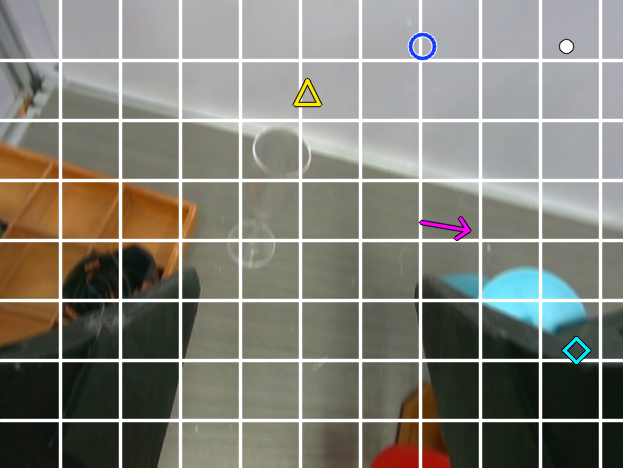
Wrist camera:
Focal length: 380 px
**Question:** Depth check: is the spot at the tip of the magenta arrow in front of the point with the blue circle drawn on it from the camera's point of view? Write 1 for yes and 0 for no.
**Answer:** 0

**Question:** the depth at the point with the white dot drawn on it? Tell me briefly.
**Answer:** It's about 46.0 cm away.

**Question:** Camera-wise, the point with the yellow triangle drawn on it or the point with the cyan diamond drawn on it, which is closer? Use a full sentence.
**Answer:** The nearer one is the point with the cyan diamond drawn on it.

